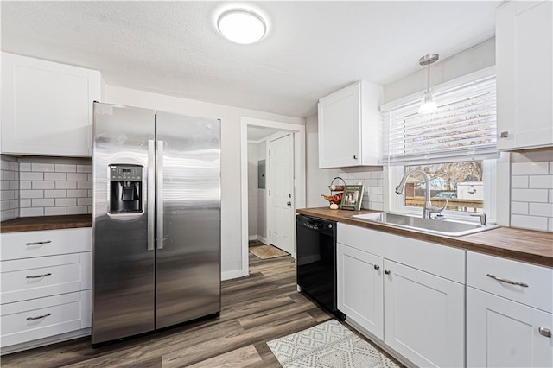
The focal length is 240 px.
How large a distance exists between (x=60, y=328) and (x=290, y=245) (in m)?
2.94

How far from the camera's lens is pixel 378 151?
249cm

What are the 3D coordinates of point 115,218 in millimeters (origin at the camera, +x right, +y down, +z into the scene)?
(-1216, 264, 1829)

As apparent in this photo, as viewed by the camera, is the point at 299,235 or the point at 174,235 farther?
the point at 299,235

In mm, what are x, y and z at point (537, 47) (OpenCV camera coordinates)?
(1387, -722, 1286)

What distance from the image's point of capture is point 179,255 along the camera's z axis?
2039 millimetres

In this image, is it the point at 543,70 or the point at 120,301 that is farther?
the point at 120,301

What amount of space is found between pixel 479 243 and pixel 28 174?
11.3ft

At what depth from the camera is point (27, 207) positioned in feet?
7.23

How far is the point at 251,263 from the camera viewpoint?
12.1ft

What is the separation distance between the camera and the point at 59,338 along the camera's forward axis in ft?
6.19

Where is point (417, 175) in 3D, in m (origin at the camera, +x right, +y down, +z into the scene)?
(1.35, -0.08, 2.32)

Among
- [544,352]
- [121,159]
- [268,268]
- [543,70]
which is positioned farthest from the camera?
[268,268]

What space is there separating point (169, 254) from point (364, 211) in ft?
6.30

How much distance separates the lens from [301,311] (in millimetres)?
2336

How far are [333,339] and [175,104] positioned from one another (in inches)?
112

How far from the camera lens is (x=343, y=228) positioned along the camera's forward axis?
6.88ft

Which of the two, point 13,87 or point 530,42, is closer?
point 530,42

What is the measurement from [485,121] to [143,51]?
2622 millimetres

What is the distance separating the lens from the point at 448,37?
1697mm

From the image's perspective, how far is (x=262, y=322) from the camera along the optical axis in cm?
216

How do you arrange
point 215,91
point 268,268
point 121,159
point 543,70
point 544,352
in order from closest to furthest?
point 544,352, point 543,70, point 121,159, point 215,91, point 268,268

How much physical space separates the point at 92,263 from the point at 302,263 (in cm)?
187
